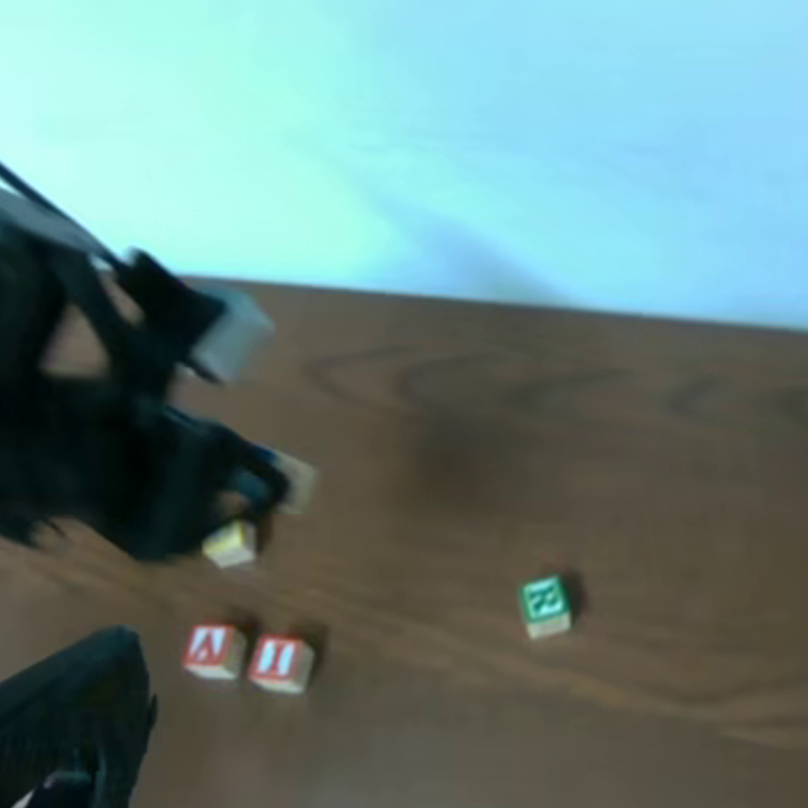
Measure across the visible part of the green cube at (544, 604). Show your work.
Real size ≈ 4.0 cm
Edges: (539, 582), (552, 635)
Size in pixels = √((552 - 539)² + (635 - 582)²) = 55 px
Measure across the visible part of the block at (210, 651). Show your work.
Real size ≈ 3.9 cm
Edges: (187, 651), (244, 651)
Size in pixels = 244 - 187 = 57 px
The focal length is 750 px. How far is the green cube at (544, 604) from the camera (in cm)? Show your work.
Distance = focal length · real size / size in pixels = 750 · 4.0 / 55 = 54.5 cm
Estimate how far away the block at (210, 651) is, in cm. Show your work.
Distance = focal length · real size / size in pixels = 750 · 3.9 / 57 = 51.3 cm
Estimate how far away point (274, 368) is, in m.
0.713
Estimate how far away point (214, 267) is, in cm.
83.9
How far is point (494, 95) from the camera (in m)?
0.588
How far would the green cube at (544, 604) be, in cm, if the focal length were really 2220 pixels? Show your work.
Distance = focal length · real size / size in pixels = 2220 · 4.0 / 55 = 161.5 cm
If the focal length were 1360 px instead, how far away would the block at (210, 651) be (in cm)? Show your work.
Distance = focal length · real size / size in pixels = 1360 · 3.9 / 57 = 93.1 cm
